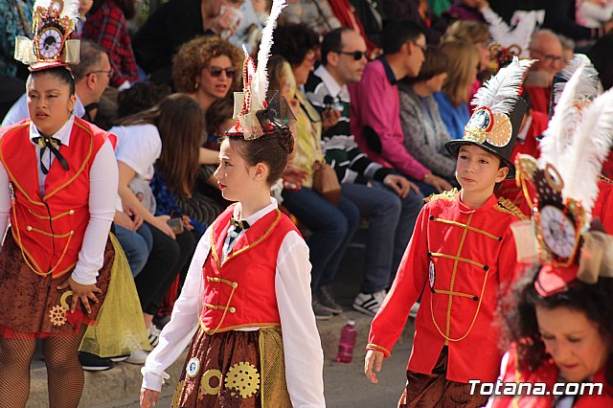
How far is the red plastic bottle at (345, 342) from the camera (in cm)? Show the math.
Edges: (350, 320), (344, 363)
Actual span ≈ 29.4 cm
Apparent span = sqrt((350 - 344)^2 + (363 - 320)^2) = 43 px
Focal length ≈ 1990 px
Distance from the camera = focal length * actual span / apparent span = 1990 * 29.4 / 43 = 1360.6 cm
